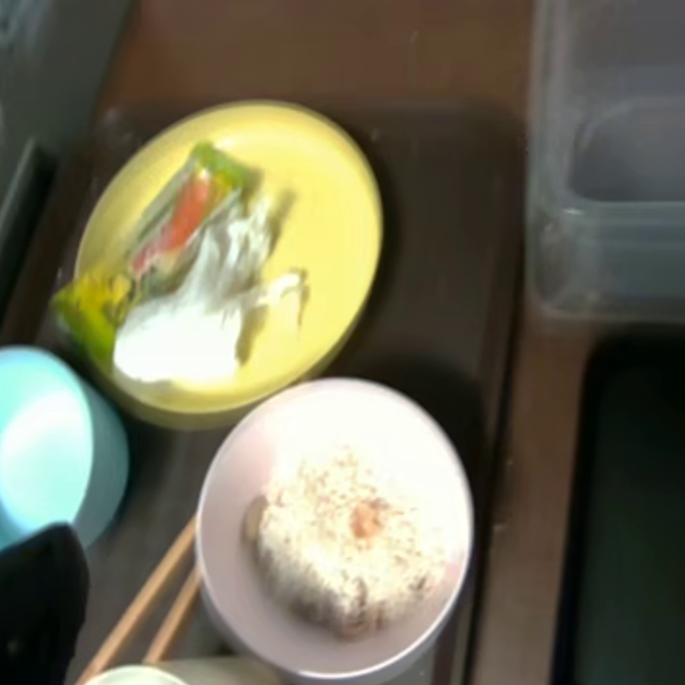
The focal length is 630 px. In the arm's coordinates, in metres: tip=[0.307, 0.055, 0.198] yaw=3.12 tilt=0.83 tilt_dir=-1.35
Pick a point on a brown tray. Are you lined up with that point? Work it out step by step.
Brown tray: pixel (430, 345)
Where the gripper would land, going straight down: (499, 585)
Offset right in the picture ≈ -0.027 m
Offset up in the picture ≈ 0.115 m
Picture right, in the arm's axes = (cos(yaw), sin(yaw)) = (cos(3.12), sin(3.12)) = (-1.000, 0.022)
Picture up, in the arm's axes = (-sin(yaw), cos(yaw)) = (-0.022, -1.000)
Move = offset right * picture right + offset up * picture up = -0.027 * (-1.000, 0.022) + 0.115 * (-0.022, -1.000) = (0.024, -0.116) m
Goal = tip + move = (0.307, 0.055) + (0.024, -0.116) = (0.331, -0.061) m
Distance to move = sqrt(0.024^2 + (-0.116)^2) = 0.118 m
Lined up (within 0.02 m)? 0.118 >= 0.02, so no
